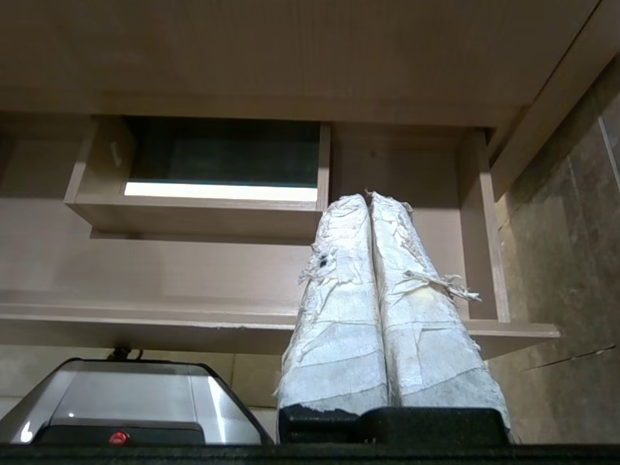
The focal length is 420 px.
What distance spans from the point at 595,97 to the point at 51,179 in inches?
34.11

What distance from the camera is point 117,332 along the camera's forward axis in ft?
1.831

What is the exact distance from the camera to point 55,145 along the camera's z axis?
0.785 metres

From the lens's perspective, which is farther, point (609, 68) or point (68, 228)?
point (68, 228)

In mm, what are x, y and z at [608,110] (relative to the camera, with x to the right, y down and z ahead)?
(365, -149, 481)

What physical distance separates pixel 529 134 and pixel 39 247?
79.9cm

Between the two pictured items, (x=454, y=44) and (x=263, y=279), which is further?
(x=263, y=279)

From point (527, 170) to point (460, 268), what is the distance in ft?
0.660

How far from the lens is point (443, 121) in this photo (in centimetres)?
59.1

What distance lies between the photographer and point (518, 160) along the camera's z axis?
647 millimetres

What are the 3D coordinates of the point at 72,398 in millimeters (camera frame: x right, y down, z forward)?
(-351, 246, 627)

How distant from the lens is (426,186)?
73.1cm

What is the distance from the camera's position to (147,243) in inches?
27.62

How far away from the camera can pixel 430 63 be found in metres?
0.488

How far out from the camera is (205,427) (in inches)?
24.09

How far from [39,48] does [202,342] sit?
424mm

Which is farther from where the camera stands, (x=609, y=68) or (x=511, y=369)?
(x=511, y=369)

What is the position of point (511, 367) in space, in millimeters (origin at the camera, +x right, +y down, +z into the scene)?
(366, 246, 727)

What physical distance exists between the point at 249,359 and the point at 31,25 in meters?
0.640

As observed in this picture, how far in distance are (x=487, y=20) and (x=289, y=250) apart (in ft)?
1.406

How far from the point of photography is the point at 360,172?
0.748 m
